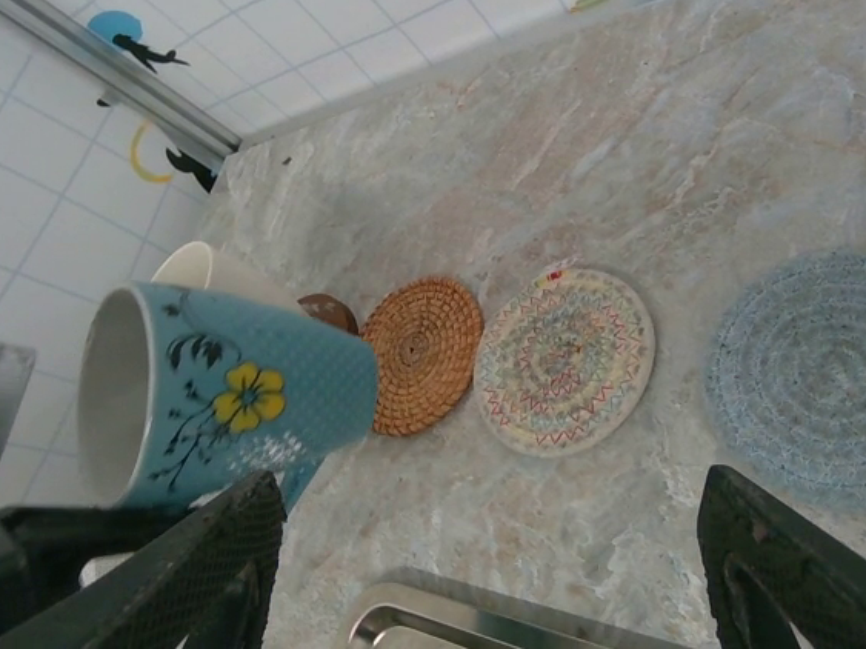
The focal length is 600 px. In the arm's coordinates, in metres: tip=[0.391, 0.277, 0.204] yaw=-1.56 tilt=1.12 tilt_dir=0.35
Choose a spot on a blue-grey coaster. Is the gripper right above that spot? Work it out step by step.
Blue-grey coaster: at (836, 372)
Going straight down, the gripper lands at: (776, 592)
Error right in the picture ≈ 0.043 m
Error up in the picture ≈ 0.078 m
Picture right, in the arm's axes = (cos(yaw), sin(yaw)) = (cos(-1.56), sin(-1.56)) = (0.011, -1.000)
Picture up, in the arm's axes = (-sin(yaw), cos(yaw)) = (1.000, 0.011)
Move = error right × picture right + error up × picture up = 0.043 × (0.011, -1.000) + 0.078 × (1.000, 0.011) = (0.078, -0.042) m
New position = tip + move = (0.391, 0.277) + (0.078, -0.042) = (0.469, 0.235) m
Length of the move = √(0.078² + (-0.042)²) = 0.089 m
Lined up (within 0.02 m)? 0.089 ≥ 0.02, so no
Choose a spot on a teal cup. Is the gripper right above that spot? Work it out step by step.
Teal cup: at (211, 388)
Going straight down, the gripper lands at: (776, 592)
Error right in the picture ≈ -0.134 m
Error up in the picture ≈ 0.058 m
Picture right, in the arm's axes = (cos(yaw), sin(yaw)) = (cos(-1.56), sin(-1.56)) = (0.011, -1.000)
Picture up, in the arm's axes = (-sin(yaw), cos(yaw)) = (1.000, 0.011)
Move = error right × picture right + error up × picture up = -0.134 × (0.011, -1.000) + 0.058 × (1.000, 0.011) = (0.057, 0.135) m
New position = tip + move = (0.391, 0.277) + (0.057, 0.135) = (0.448, 0.412) m
Length of the move = √(0.057² + 0.135²) = 0.147 m
Lined up (within 0.02 m)? 0.147 ≥ 0.02, so no
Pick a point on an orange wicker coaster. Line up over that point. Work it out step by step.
Orange wicker coaster: at (422, 329)
Going straight down, the gripper lands at: (776, 592)
Error right in the picture ≈ -0.177 m
Error up in the picture ≈ 0.161 m
Picture right, in the arm's axes = (cos(yaw), sin(yaw)) = (cos(-1.56), sin(-1.56)) = (0.011, -1.000)
Picture up, in the arm's axes = (-sin(yaw), cos(yaw)) = (1.000, 0.011)
Move = error right × picture right + error up × picture up = -0.177 × (0.011, -1.000) + 0.161 × (1.000, 0.011) = (0.159, 0.179) m
New position = tip + move = (0.391, 0.277) + (0.159, 0.179) = (0.550, 0.456) m
Length of the move = √(0.159² + 0.179²) = 0.239 m
Lined up before the move (within 0.02 m)? 0.239 ≥ 0.02, so no
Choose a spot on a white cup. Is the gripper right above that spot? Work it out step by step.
White cup: at (206, 268)
Going straight down, the gripper lands at: (776, 592)
Error right in the picture ≈ -0.280 m
Error up in the picture ≈ 0.194 m
Picture right, in the arm's axes = (cos(yaw), sin(yaw)) = (cos(-1.56), sin(-1.56)) = (0.011, -1.000)
Picture up, in the arm's axes = (-sin(yaw), cos(yaw)) = (1.000, 0.011)
Move = error right × picture right + error up × picture up = -0.280 × (0.011, -1.000) + 0.194 × (1.000, 0.011) = (0.191, 0.282) m
New position = tip + move = (0.391, 0.277) + (0.191, 0.282) = (0.582, 0.559) m
Length of the move = √(0.191² + 0.282²) = 0.341 m
Lined up (within 0.02 m)? 0.341 ≥ 0.02, so no
